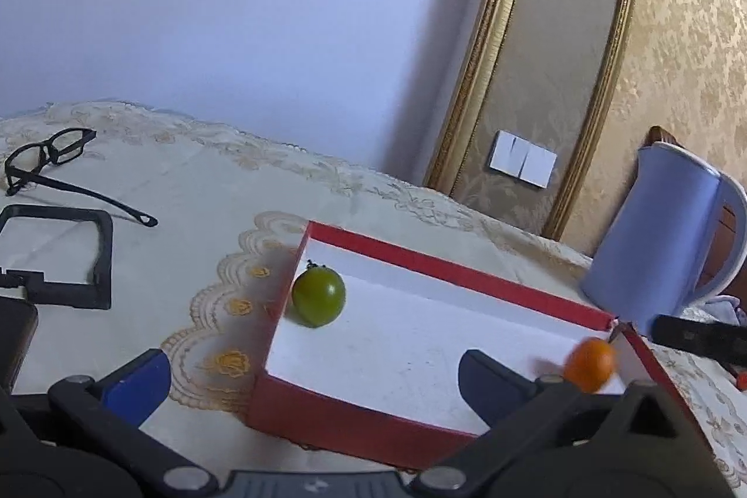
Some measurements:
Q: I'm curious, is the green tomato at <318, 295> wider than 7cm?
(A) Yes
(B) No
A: B
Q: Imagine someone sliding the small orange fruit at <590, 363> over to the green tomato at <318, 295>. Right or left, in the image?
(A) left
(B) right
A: A
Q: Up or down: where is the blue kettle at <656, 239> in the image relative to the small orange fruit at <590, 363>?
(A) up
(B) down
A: A
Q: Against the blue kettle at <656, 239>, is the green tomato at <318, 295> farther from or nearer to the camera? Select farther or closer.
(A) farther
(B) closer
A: B
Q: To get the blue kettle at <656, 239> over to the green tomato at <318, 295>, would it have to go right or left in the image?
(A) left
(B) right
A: A
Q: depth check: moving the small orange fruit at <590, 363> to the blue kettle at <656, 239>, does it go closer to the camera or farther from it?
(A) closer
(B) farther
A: B
